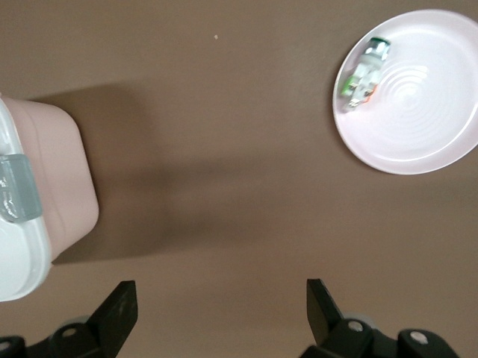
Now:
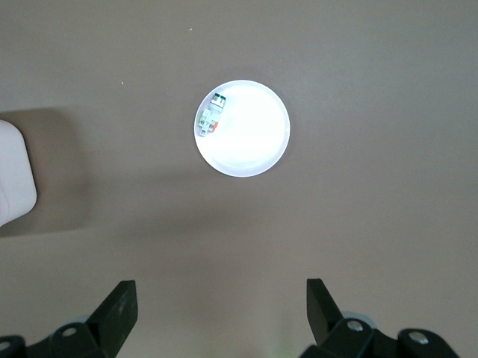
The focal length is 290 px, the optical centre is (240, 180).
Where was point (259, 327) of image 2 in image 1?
out of view
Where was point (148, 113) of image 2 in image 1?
[257, 81]
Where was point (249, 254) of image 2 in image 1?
[412, 295]
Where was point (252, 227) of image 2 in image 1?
[420, 253]
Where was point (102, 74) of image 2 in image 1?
[186, 24]
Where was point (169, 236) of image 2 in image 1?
[287, 267]
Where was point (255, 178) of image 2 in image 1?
[431, 177]
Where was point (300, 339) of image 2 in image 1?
out of view
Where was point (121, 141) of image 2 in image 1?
[215, 126]
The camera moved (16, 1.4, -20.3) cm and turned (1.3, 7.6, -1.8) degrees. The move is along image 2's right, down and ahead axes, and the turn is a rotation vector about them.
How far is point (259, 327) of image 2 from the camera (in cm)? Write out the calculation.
In image 1: out of view, so can't triangulate
Depth ≈ 65.2 cm
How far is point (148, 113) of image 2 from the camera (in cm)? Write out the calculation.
In image 1: (257, 81)
Lens distortion: small
Corrected for the turn = (257, 81) rotated by (-1.3, -7.6, 1.8) degrees = (221, 88)
Disparity in x = 221 − 148 = 73 px
Pixels from centre = 221 − 240 = -19 px
Depth = (focal length × move right − pixels from centre × move ahead) ÷ disparity = (290 × 16 − (-19) × (-20.3)) ÷ 73 = (4640 − 385.7) ÷ 73 = 4254.3 ÷ 73 = 58.3 cm
